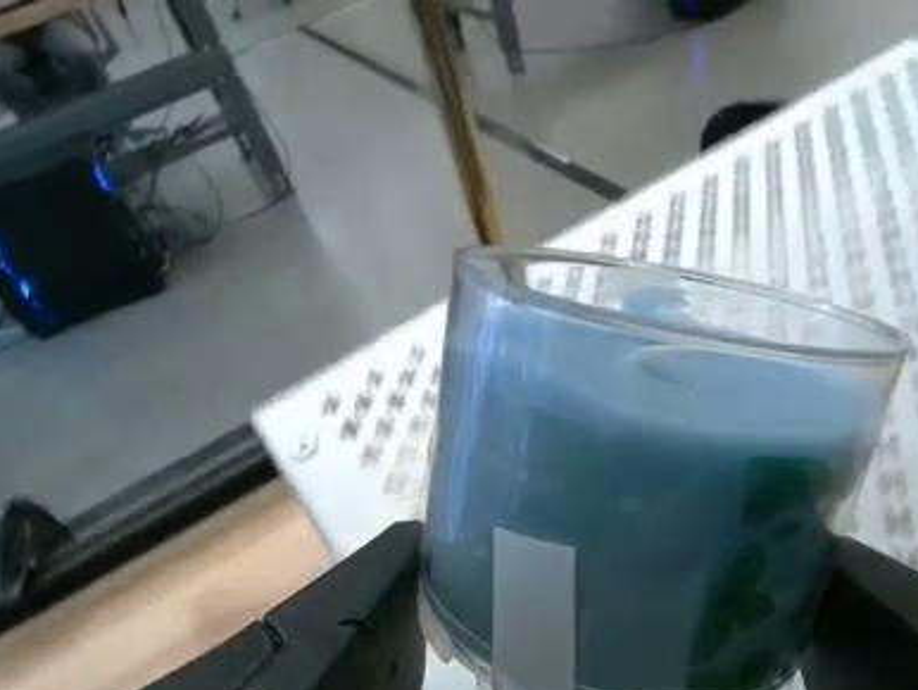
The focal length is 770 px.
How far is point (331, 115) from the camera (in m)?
3.50
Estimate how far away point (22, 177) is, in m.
2.39
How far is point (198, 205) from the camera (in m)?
2.96
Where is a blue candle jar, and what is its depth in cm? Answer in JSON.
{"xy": [662, 405], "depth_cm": 6.7}
